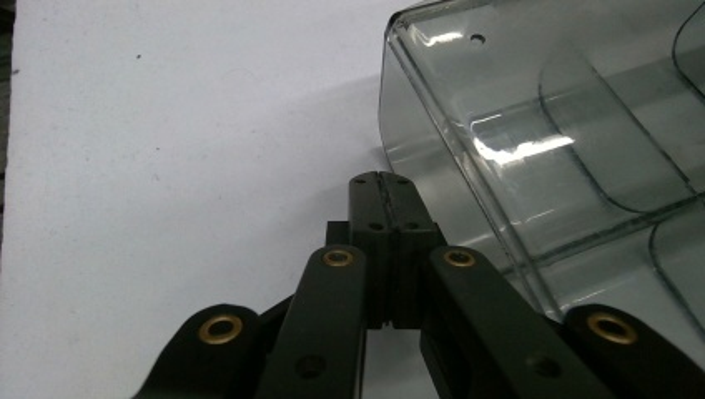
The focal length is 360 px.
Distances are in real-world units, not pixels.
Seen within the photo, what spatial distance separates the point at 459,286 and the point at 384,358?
0.047 m

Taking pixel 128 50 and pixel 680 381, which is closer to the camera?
pixel 680 381

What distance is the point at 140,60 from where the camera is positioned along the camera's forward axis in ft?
0.471

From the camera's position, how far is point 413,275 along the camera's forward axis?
0.253ft

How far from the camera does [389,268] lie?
79 mm

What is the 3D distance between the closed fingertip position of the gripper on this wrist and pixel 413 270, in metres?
0.037

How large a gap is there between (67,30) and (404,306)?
177 mm

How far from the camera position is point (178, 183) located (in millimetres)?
121

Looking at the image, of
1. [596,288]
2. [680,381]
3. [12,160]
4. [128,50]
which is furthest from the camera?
[128,50]

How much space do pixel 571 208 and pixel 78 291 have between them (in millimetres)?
149

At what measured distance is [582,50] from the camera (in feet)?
0.476

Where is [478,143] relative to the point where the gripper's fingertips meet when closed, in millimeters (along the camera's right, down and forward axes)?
(31, -26, 4)

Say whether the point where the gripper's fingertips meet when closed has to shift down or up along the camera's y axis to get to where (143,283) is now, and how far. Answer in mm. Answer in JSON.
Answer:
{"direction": "down", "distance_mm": 18}

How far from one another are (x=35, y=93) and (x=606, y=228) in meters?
0.206

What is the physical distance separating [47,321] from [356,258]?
97 millimetres

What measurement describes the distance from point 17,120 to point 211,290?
10.2 cm

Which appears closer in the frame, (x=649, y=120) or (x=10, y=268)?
(x=10, y=268)

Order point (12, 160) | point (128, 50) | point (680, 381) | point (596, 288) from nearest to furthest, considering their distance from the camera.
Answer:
point (680, 381) < point (596, 288) < point (12, 160) < point (128, 50)

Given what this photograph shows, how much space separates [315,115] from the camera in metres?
0.133

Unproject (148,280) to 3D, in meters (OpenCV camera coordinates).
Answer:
(-0.061, 0.024, 0.108)

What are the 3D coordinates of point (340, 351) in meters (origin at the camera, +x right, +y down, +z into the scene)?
(-0.002, 0.021, 0.050)

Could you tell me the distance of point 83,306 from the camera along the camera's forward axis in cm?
10.5

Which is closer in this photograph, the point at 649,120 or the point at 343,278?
the point at 343,278

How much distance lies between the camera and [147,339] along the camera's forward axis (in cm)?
10.1

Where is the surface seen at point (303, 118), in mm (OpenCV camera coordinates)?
(-18, -30, 133)

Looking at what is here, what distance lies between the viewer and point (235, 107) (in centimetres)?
13.5

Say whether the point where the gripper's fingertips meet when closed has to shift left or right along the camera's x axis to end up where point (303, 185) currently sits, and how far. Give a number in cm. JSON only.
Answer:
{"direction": "left", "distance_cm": 2.6}
